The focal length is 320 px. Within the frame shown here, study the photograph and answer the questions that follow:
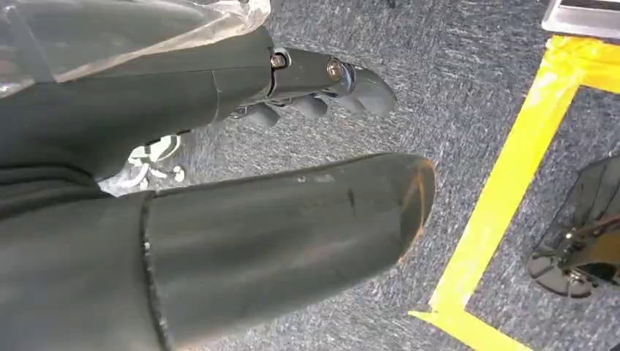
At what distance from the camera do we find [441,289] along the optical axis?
0.475 meters

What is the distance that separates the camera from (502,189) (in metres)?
0.416

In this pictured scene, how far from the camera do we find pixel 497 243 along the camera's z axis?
426 mm

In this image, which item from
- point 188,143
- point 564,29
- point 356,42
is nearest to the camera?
point 564,29

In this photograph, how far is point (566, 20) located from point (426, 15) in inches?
6.48

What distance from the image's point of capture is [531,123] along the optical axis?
39.1cm

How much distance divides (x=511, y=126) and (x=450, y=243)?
17.9 centimetres

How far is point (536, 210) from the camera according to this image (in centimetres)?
39.8

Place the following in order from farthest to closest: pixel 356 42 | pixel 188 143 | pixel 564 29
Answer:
pixel 188 143 > pixel 356 42 > pixel 564 29

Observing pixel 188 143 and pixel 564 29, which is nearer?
pixel 564 29

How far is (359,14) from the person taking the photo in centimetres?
50.6

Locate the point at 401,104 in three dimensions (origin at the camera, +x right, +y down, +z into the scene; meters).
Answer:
(0.139, -0.111, 0.478)

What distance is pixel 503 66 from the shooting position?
40.1cm

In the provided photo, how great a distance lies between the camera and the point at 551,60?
1.224 ft

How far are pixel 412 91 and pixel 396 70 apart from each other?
42mm

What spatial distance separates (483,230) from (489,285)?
7.8 centimetres

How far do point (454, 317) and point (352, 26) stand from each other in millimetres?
479

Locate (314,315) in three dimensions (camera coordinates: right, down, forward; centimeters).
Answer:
(1.1, 26.4, 60.6)

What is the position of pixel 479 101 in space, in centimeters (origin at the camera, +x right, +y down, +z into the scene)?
(22.7, -10.2, 41.9)

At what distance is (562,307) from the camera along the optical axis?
0.395m

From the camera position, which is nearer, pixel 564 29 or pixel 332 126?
pixel 564 29

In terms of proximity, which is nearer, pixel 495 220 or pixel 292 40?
pixel 495 220

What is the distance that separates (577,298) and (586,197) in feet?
0.413
